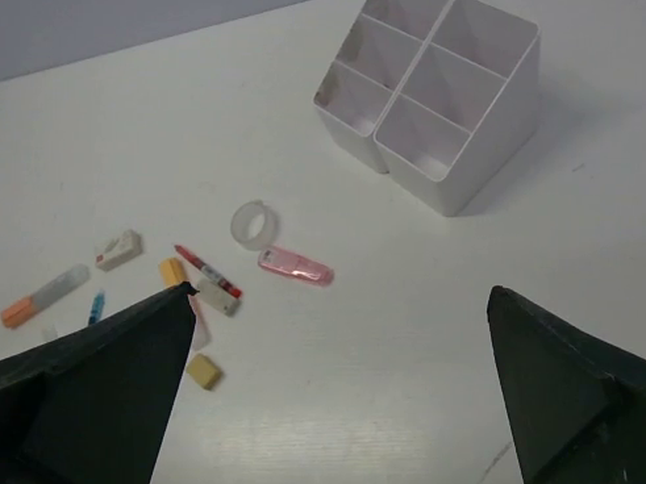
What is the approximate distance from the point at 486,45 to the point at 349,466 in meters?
0.411

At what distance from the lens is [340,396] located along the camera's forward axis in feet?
1.575

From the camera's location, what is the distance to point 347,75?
548mm

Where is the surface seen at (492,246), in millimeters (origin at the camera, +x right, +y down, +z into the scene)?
(165, 4, 491)

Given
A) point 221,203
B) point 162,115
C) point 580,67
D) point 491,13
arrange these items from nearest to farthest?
point 491,13, point 580,67, point 221,203, point 162,115

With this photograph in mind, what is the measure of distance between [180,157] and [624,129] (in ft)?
1.745

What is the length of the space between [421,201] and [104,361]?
1.527 ft

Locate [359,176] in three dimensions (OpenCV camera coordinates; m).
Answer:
(0.042, -0.074, 0.583)

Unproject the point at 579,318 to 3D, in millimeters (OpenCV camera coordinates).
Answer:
(222, 67, 433)

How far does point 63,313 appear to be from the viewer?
2.114 ft

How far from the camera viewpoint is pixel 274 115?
67.5 cm

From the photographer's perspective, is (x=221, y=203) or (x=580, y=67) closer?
(x=580, y=67)

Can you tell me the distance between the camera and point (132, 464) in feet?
0.377

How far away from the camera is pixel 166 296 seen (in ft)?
0.452

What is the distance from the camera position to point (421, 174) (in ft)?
1.557

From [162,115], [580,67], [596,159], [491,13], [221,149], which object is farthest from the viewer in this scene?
[162,115]

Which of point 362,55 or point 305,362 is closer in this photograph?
point 305,362

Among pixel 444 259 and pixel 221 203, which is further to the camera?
pixel 221 203

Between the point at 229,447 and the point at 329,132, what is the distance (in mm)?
349

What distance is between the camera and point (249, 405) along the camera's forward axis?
50.8cm

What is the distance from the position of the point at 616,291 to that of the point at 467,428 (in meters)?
0.176

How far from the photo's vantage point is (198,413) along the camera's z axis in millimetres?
523

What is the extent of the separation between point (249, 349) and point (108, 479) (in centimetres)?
43.5
